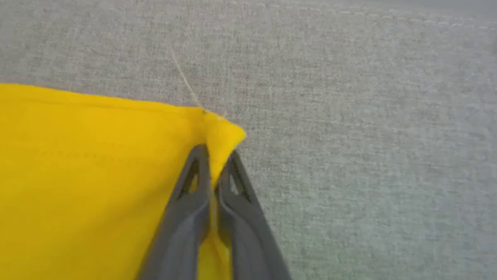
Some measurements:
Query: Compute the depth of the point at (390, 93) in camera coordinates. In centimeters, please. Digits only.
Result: 13.1
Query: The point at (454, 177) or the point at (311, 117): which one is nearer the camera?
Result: point at (311, 117)
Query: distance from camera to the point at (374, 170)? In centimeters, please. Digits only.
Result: 14.2
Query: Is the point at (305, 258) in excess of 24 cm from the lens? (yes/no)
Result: no
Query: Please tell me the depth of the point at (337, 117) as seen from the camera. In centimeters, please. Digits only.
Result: 13.0
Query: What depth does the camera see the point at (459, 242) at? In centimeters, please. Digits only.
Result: 14.2
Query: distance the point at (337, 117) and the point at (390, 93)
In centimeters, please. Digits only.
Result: 2.3
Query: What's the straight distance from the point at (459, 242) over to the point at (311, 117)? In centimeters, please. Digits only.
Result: 8.2
